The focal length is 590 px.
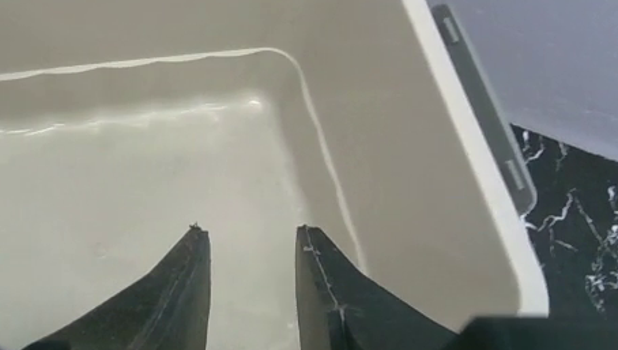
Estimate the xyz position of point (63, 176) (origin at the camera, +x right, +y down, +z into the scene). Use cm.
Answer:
(-13.8, 0.1, 32.1)

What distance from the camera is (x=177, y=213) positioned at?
334 mm

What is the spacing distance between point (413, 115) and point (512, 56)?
16.0cm

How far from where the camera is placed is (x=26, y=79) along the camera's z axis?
0.297 metres

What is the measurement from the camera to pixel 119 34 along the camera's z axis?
11.57 inches

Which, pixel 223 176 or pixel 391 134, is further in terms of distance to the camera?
pixel 223 176

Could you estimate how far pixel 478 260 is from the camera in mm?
236

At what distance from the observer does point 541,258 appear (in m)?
0.401

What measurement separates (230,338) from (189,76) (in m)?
0.149

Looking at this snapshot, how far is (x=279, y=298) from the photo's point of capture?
0.332 metres

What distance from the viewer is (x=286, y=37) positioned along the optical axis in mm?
335

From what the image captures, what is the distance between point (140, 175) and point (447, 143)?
0.178 m

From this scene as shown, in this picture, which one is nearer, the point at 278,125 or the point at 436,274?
the point at 436,274

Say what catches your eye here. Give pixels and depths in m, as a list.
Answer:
- beige bin (93,169): 0.327 m

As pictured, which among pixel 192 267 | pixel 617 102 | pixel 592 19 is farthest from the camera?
pixel 617 102

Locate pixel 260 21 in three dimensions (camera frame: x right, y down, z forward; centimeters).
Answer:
(-2.7, -8.4, 32.0)

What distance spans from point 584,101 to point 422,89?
0.214 metres

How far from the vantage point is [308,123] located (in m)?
0.344
